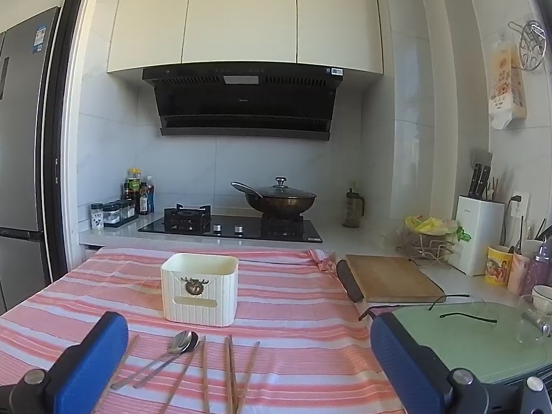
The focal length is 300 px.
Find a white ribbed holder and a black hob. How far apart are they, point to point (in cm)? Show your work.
White ribbed holder: pixel (197, 284), depth ~ 60.9 cm
Black hob: pixel (181, 221), depth ~ 131.9 cm
Gap in the image plane ~ 24.1 cm
Depth gap = 131.9 - 60.9 = 71.0 cm
Straight-line distance = sqrt(gap in the image plane**2 + depth gap**2) = sqrt(24.1**2 + 71.0**2) = 75.0 cm
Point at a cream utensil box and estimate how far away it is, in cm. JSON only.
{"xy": [479, 219], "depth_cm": 72.8}
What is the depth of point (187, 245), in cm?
106.8
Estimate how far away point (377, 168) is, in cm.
122.5
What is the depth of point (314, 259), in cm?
101.1
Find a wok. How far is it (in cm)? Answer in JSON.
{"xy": [281, 201], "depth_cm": 120.3}
